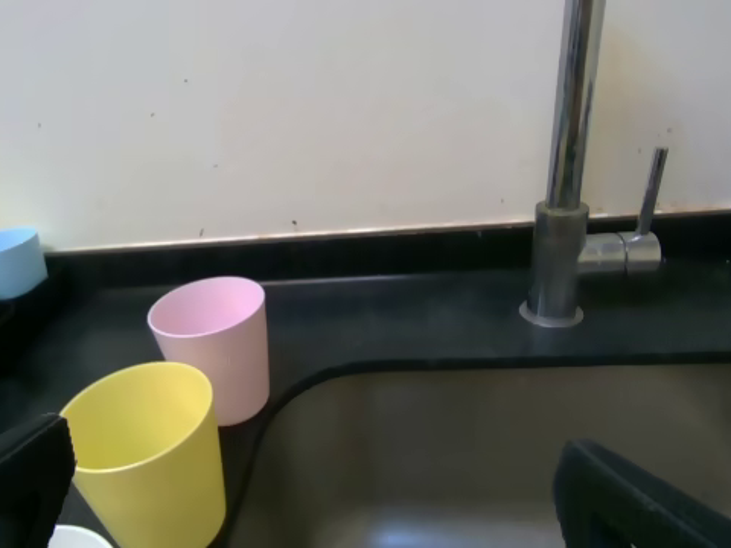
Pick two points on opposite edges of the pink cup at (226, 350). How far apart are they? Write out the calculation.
Real size ~ 6.6 cm
Edge pixels: (163, 354), (267, 349)
Apparent size = sqrt((267 - 163)**2 + (354 - 349)**2) = 104 px
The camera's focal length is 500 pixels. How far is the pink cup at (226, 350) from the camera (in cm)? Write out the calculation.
Distance from the camera = focal length * real size / apparent size = 500 * 6.6 / 104 = 31.7 cm
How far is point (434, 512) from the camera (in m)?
0.42
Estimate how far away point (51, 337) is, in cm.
47.4
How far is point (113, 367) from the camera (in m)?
0.41
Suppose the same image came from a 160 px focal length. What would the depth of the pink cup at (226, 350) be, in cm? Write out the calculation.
Distance from the camera = focal length * real size / apparent size = 160 * 6.6 / 104 = 10.2 cm
